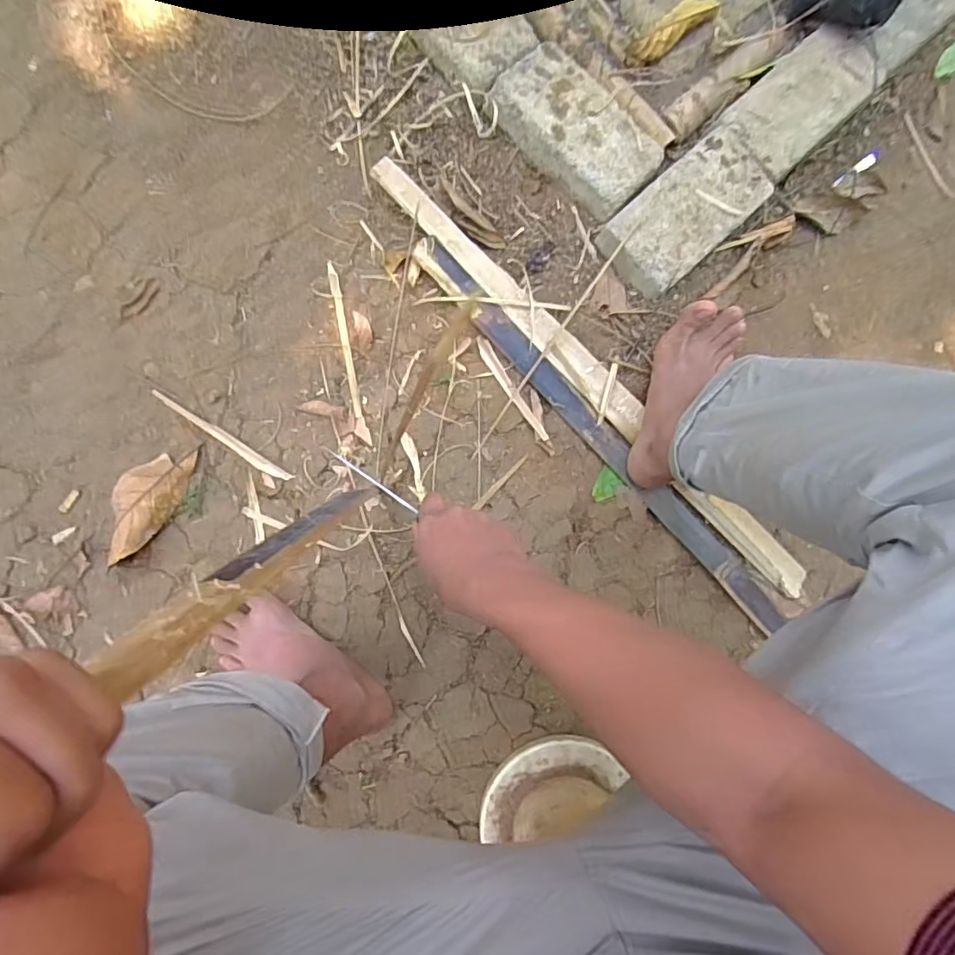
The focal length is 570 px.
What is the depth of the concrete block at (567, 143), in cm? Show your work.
Endpoints: (510, 66), (634, 195)
Physical size ≈ 21.7 cm
Size in the image = sqrt((634 - 510)^2 + (195 - 66)^2) = 179 px
Distance from the camera = focal length * physical size / size in the image = 570 * 21.7 / 179 = 69.1 cm
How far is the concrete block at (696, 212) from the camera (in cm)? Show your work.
Endpoints: (617, 272), (750, 151)
Physical size ≈ 22.3 cm
Size in the image = sqrt((750 - 617)^2 + (272 - 151)^2) = 180 px
Distance from the camera = focal length * physical size / size in the image = 570 * 22.3 / 180 = 70.6 cm
